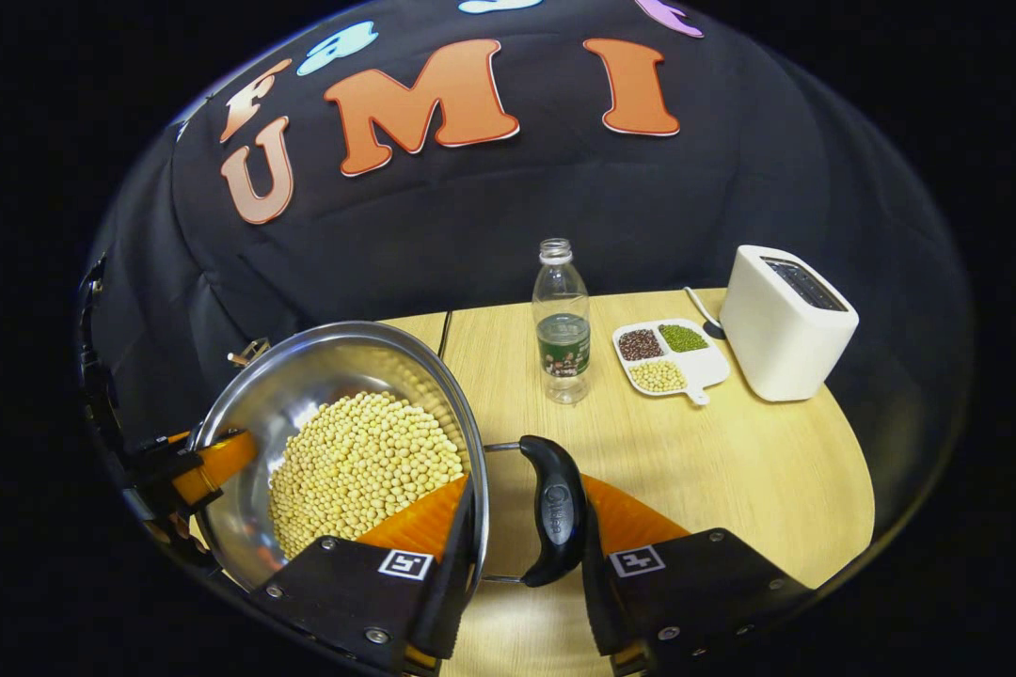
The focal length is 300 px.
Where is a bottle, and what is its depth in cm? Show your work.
Position in the image: (558, 297)
Edge pixels: (535, 322), (588, 319)
Apparent size = √((588 − 535)² + (322 − 319)²) = 53 px
Actual size ≈ 5.5 cm
Distance = focal length × actual size ÷ apparent size = 300 × 5.5 ÷ 53 = 31.1 cm
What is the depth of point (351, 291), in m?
0.624
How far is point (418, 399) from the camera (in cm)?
19.5
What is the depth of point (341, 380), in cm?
21.3
